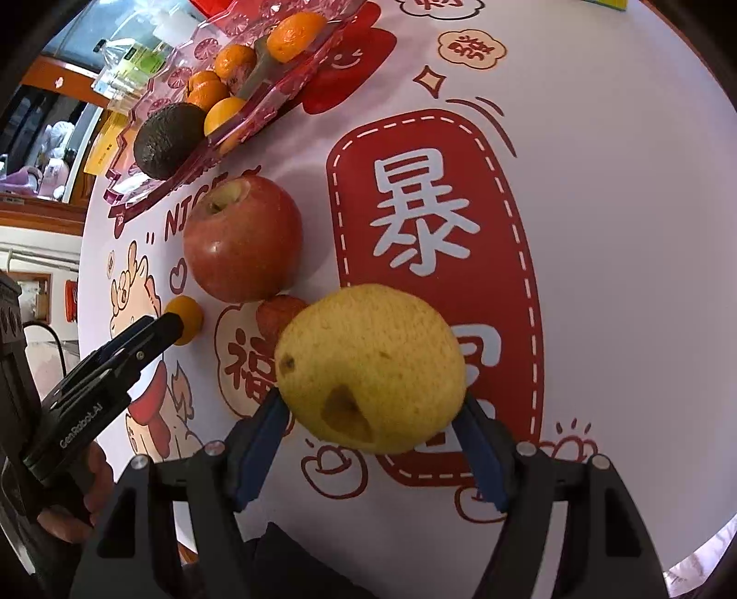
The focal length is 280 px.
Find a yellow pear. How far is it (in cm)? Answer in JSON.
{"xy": [372, 367], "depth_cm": 8.4}
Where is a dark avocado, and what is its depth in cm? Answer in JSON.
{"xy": [172, 132], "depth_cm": 11.1}
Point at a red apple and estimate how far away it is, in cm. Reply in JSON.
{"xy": [244, 229], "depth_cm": 10.6}
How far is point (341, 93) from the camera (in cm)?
14.8
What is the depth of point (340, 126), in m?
0.148
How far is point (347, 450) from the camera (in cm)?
14.7
